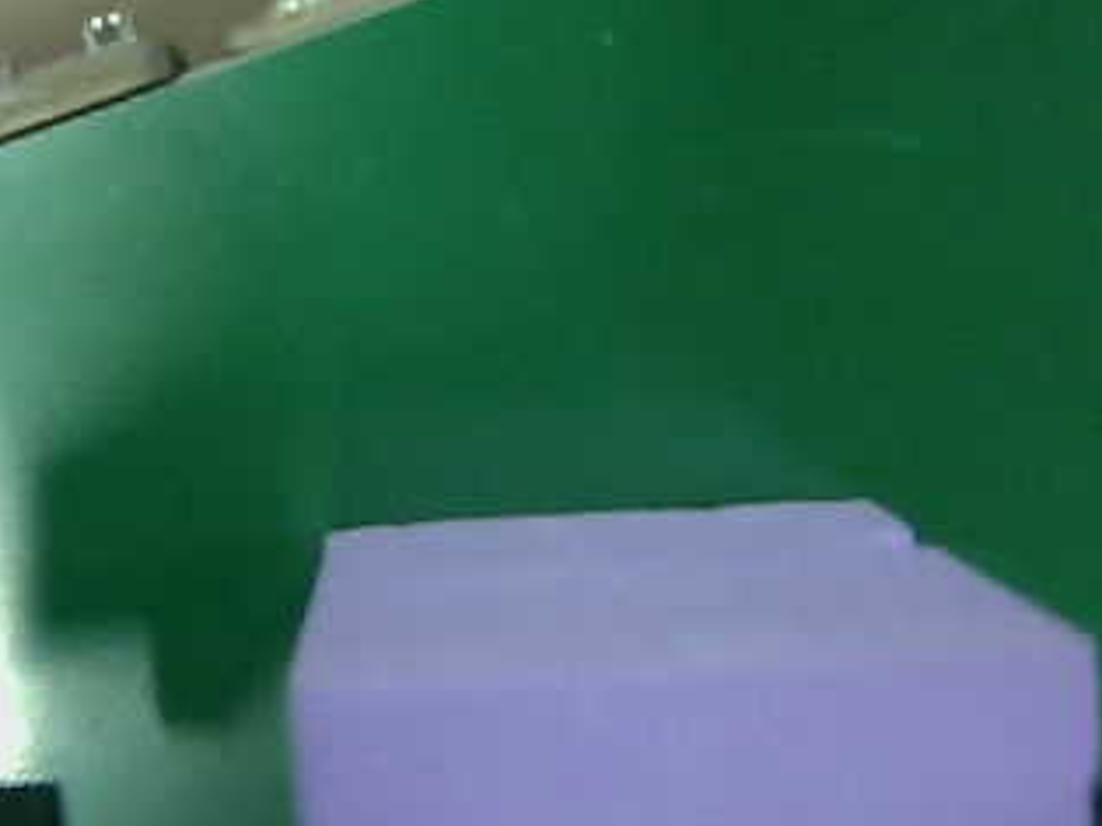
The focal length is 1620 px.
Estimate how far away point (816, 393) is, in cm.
17.2
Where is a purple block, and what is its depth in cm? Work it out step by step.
Location: (704, 803)
Opposite edges: (295, 792), (1096, 792)
Apparent span = 1096 − 295 = 801 px
Real span ≈ 6.1 cm
Distance from the camera = focal length × real span / apparent span = 1620 × 6.1 / 801 = 12.3 cm
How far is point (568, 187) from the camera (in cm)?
17.0
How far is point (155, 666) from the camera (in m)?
0.174
